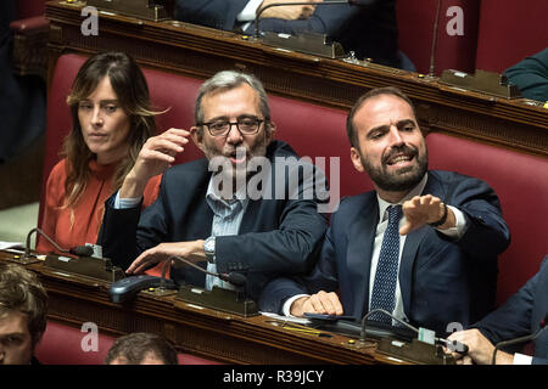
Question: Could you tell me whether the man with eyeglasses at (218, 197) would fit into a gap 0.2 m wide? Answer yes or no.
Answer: no

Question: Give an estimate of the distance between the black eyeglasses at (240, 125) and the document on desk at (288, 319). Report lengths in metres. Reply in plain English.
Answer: The black eyeglasses at (240, 125) and the document on desk at (288, 319) sit about 0.61 m from each other.

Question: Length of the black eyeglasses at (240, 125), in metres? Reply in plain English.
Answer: The physical length of the black eyeglasses at (240, 125) comes to roughly 0.15 m.

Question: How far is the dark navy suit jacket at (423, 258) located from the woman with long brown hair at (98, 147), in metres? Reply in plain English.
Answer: The segment joining the dark navy suit jacket at (423, 258) and the woman with long brown hair at (98, 147) has a length of 0.91 m.

